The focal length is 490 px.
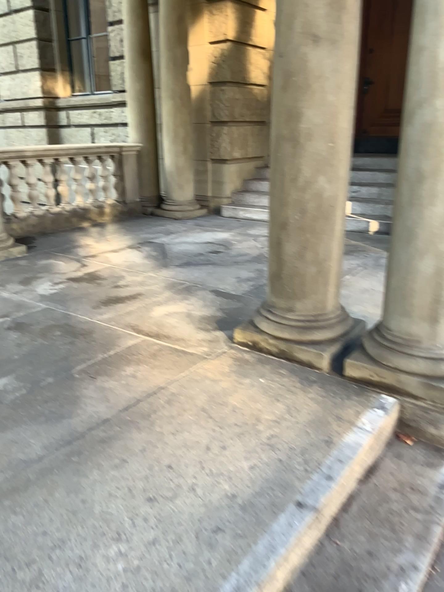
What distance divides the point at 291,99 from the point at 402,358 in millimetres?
1330

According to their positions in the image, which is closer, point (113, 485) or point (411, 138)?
point (113, 485)

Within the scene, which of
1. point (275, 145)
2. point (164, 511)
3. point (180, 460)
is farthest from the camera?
point (275, 145)

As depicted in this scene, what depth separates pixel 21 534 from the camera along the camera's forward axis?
1.52 metres

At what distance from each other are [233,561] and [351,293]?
254cm

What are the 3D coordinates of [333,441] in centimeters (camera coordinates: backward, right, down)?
(-197, 45, 61)

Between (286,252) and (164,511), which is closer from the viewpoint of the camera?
(164,511)

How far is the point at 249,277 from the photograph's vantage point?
13.3ft

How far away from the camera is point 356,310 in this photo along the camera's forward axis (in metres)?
3.39

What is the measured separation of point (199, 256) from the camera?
4.67 m

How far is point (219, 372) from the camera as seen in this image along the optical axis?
254cm

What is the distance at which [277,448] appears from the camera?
193cm

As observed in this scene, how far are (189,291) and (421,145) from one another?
2103mm

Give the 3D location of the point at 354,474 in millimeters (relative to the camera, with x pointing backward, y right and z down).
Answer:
(-1918, 521, 724)

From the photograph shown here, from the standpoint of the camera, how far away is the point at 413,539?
5.57ft

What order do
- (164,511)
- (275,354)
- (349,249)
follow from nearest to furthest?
(164,511) < (275,354) < (349,249)

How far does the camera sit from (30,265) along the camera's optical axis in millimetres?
4488

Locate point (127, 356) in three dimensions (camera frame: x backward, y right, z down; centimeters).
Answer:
(-271, -52, 37)

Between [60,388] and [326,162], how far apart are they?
67.4 inches

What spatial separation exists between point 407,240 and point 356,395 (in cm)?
76

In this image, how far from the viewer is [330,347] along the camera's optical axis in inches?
103

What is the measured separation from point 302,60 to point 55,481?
6.74 ft

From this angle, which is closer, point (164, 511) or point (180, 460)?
point (164, 511)
